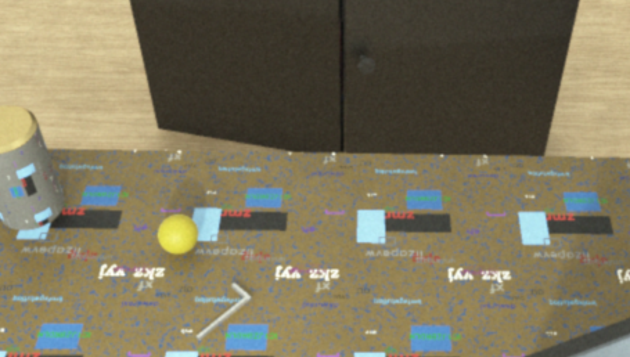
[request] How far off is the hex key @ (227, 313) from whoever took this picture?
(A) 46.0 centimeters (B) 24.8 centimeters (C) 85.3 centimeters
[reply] C
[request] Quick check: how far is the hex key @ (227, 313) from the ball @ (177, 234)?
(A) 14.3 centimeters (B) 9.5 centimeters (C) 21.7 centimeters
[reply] B
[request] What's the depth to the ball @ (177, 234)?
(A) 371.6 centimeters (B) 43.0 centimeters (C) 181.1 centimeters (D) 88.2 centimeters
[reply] D
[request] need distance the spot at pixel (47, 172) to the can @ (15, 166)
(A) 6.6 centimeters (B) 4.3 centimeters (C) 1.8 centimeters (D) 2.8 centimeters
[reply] B
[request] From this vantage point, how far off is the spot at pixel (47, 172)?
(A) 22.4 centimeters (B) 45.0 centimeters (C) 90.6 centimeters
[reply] C
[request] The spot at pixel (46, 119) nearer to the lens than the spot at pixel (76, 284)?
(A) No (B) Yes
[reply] A
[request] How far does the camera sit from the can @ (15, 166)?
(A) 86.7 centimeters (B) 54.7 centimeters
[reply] A
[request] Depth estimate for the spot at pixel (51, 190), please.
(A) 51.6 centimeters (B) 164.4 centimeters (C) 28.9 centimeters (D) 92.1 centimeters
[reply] D
